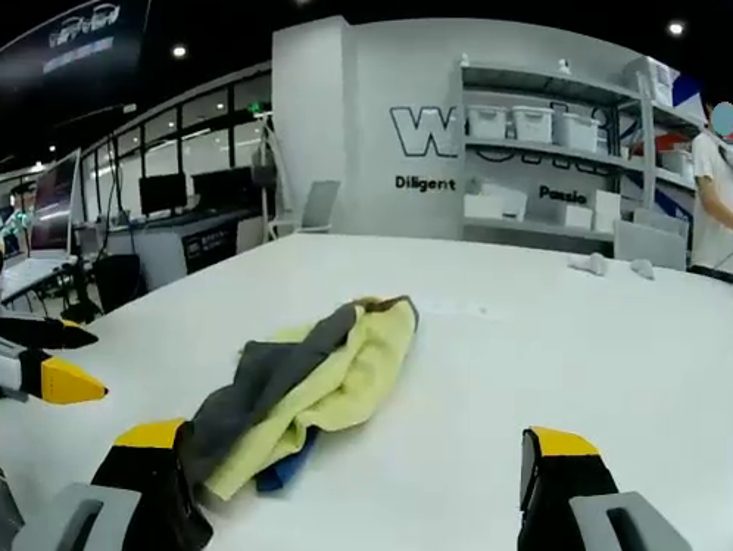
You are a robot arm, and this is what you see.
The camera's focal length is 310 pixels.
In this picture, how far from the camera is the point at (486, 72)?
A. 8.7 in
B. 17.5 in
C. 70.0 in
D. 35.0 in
C. 70.0 in
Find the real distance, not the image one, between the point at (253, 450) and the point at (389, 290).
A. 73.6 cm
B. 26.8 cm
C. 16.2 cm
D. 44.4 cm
D. 44.4 cm
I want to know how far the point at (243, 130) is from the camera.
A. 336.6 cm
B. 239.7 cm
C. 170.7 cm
A. 336.6 cm
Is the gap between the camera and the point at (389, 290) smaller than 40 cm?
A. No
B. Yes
A. No
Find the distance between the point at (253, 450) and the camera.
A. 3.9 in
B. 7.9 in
B. 7.9 in
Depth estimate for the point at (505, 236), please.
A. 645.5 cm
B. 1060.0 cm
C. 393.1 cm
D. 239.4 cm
D. 239.4 cm
